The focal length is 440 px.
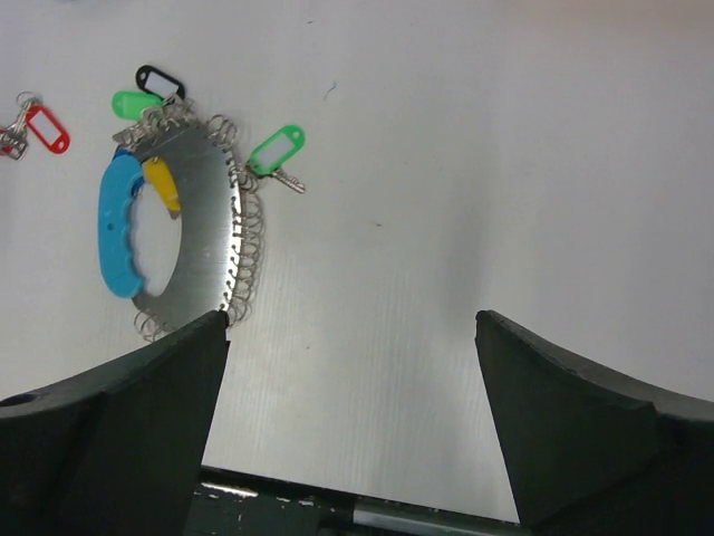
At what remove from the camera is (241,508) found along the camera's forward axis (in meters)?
0.345

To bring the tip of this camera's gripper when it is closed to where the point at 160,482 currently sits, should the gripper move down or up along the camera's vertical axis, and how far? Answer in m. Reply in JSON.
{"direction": "down", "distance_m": 0.031}

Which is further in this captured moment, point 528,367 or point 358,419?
point 358,419

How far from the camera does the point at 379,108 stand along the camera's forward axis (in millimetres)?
329

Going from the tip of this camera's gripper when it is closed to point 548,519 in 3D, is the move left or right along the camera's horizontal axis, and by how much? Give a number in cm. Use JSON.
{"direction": "right", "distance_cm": 4.4}

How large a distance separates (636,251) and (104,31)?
0.455 meters

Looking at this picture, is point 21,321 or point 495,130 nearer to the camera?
point 495,130

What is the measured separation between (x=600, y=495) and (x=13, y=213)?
18.38 inches

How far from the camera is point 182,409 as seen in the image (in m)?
0.109

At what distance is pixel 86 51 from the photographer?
0.368 metres

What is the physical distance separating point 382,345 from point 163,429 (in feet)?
0.786

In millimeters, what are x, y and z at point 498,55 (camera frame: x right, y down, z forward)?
(103, -156, 316)

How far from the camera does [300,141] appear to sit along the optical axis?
338 millimetres

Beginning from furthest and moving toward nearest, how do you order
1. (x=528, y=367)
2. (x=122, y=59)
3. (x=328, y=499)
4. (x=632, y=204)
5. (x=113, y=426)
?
(x=122, y=59)
(x=328, y=499)
(x=632, y=204)
(x=528, y=367)
(x=113, y=426)

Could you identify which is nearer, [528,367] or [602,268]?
[528,367]

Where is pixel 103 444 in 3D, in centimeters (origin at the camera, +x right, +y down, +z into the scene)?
(-4.4, 3.1, 7.5)

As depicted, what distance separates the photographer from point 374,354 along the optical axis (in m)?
0.330

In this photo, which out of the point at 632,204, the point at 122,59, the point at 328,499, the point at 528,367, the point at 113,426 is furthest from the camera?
the point at 122,59

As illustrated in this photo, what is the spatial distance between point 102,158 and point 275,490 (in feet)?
1.015

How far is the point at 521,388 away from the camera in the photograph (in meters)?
0.110

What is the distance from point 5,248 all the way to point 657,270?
1.725ft

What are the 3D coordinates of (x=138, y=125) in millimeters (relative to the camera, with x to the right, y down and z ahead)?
(-179, -118, 356)

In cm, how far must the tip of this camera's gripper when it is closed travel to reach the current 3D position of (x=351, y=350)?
18.8

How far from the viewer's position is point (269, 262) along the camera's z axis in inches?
13.49

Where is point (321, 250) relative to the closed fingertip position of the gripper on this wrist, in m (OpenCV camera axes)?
(-0.025, -0.031, 0.187)

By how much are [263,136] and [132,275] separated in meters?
0.155

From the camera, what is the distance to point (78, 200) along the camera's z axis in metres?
0.369
